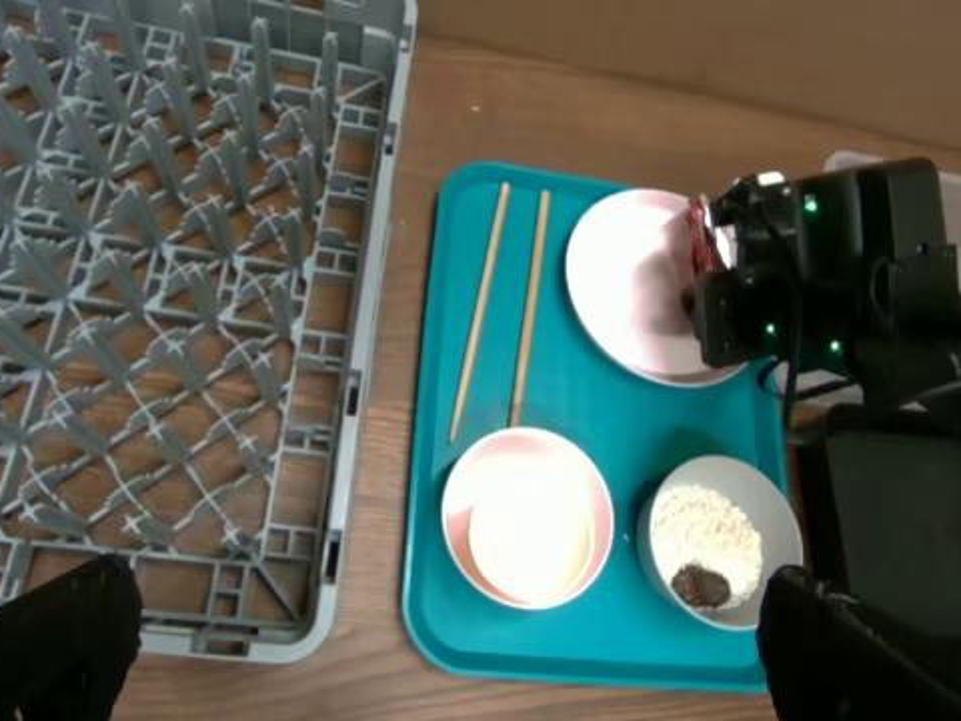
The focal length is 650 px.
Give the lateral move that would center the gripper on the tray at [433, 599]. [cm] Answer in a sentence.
It's 1.3 centimetres to the left.
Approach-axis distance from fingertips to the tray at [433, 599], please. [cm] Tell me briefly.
Roughly 26.2 centimetres ahead of the tips.
